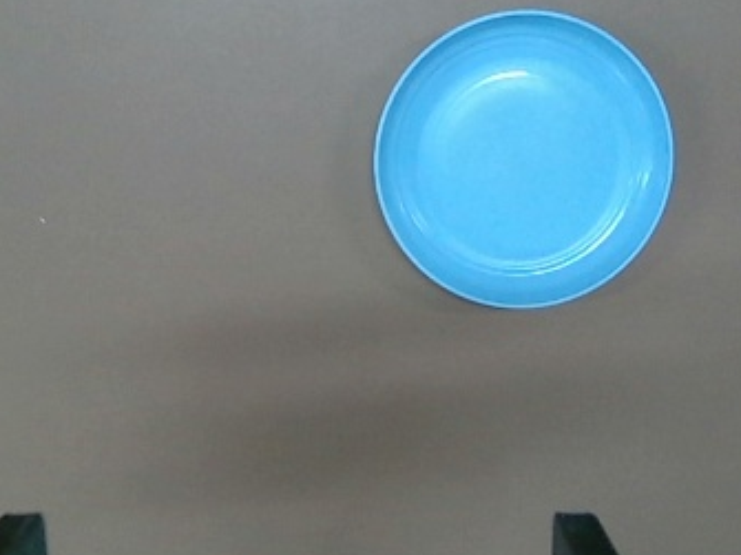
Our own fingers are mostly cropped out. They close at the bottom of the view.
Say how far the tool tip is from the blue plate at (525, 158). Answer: About 44.5cm.
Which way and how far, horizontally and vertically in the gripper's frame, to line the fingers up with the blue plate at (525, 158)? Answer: 12.4cm to the right / 6.0cm up.
